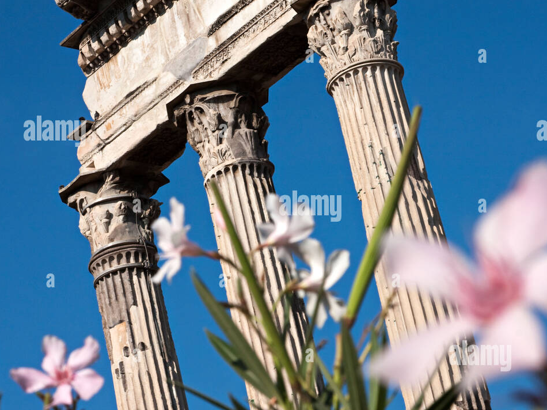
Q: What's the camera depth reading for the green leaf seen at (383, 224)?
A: 61.8cm
